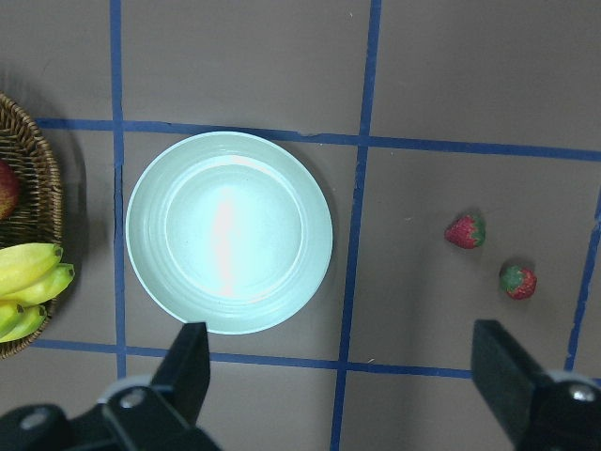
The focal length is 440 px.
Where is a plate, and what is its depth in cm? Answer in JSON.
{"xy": [228, 221], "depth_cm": 43.6}
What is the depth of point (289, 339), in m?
0.467
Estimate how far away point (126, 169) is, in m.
0.436
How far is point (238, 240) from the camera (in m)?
0.439
